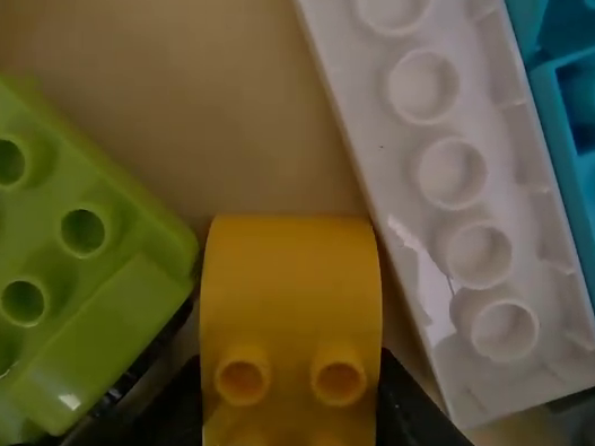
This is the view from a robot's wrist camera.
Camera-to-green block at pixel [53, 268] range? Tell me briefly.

It's 7.2 cm away.

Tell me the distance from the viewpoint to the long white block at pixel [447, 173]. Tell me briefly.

Somewhere near 7.7 cm.

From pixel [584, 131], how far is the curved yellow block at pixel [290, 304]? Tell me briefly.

approx 5.7 cm

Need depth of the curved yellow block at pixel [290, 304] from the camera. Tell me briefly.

It's about 7.5 cm away.

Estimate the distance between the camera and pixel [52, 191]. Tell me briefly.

It's 7.1 cm away.

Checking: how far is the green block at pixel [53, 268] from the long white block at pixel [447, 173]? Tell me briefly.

About 6.9 cm.

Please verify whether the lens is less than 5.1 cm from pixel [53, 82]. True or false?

False.

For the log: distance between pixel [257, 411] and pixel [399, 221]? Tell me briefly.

Looks like 4.1 cm.

